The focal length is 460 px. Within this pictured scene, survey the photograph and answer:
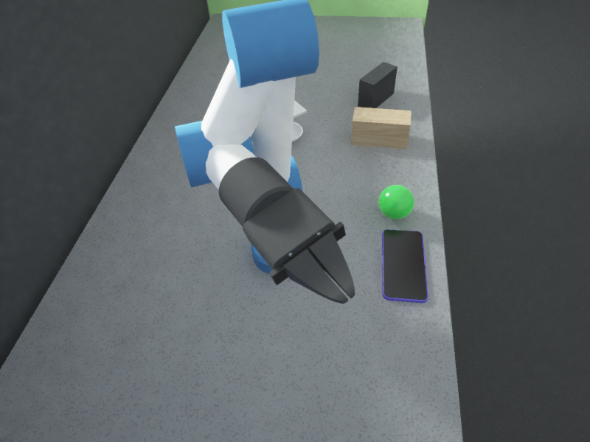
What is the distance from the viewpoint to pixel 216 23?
4.974 feet

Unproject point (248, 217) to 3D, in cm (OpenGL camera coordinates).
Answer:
(-4.7, 0.3, -46.3)

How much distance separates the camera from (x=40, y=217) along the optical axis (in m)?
0.82

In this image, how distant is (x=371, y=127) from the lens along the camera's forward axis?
1.01 meters

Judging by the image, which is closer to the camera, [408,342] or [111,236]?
[408,342]

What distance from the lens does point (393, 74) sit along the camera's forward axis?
1139mm

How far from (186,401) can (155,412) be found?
0.05 metres

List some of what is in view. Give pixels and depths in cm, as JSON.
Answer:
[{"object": "block", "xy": [380, 127], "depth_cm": 100.9}, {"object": "ball", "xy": [396, 202], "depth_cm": 85.0}]

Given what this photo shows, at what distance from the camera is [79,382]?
27.55 inches

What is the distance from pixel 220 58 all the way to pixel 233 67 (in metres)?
0.96

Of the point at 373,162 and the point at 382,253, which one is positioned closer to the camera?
the point at 382,253

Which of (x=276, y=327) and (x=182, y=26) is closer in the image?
(x=276, y=327)

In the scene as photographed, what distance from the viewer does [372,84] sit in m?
1.09

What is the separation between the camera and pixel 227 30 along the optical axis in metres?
0.45

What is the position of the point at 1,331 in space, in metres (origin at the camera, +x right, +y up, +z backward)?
(-0.480, -0.182, -0.747)

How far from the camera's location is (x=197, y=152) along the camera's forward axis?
519 mm

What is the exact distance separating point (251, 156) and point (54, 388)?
1.616 ft

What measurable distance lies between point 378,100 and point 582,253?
1127mm
